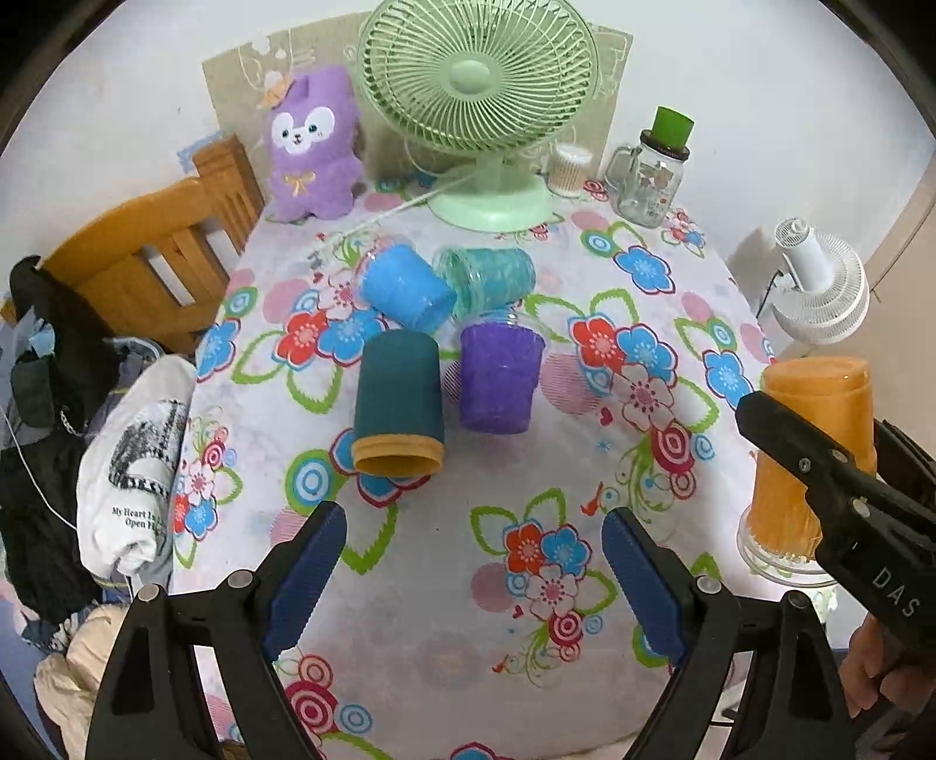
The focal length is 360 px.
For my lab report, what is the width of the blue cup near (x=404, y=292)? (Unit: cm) 6.1 cm
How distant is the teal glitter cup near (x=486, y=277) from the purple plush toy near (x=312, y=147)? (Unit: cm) 29.9 cm
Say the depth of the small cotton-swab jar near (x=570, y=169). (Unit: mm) 416 mm
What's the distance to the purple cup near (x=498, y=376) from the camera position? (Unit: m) 0.255 m
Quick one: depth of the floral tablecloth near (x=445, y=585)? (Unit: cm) 24.4 cm
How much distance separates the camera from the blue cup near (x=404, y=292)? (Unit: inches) 11.6 in
